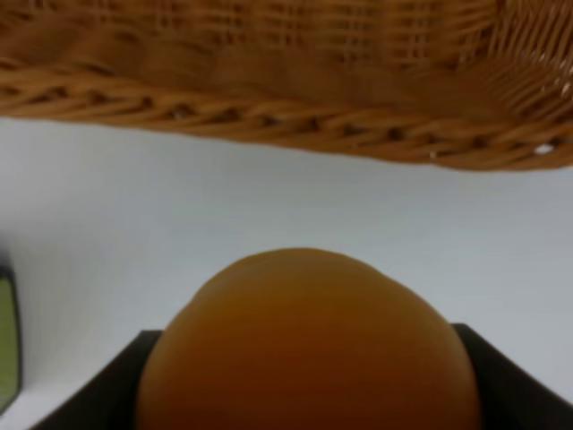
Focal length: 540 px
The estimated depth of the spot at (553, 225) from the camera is 0.259 m.
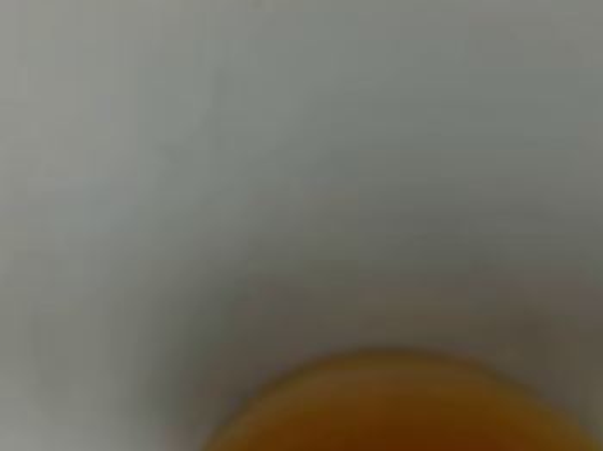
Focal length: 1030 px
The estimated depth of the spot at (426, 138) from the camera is 0.145 m.
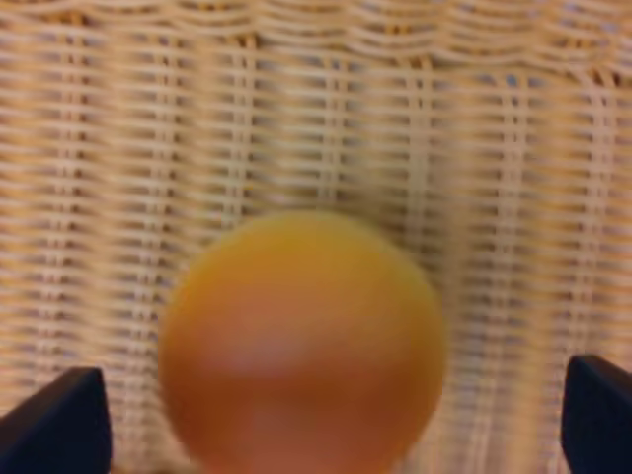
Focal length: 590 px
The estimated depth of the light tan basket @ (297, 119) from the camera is 0.171 m.
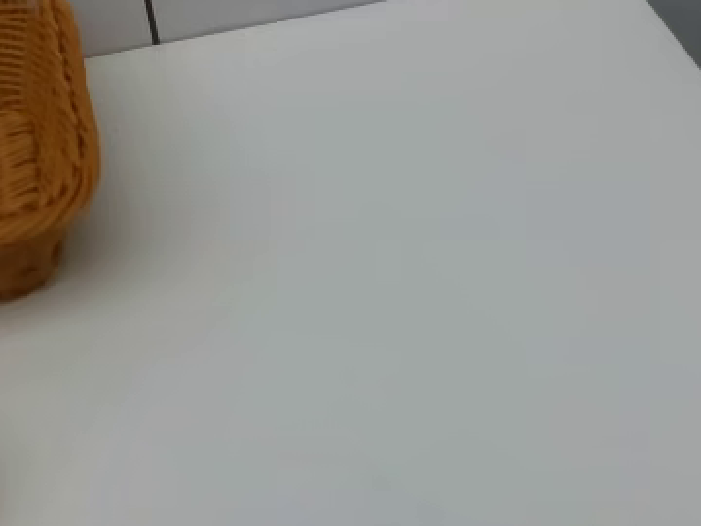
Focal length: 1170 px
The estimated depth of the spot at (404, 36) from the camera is 0.688 m.
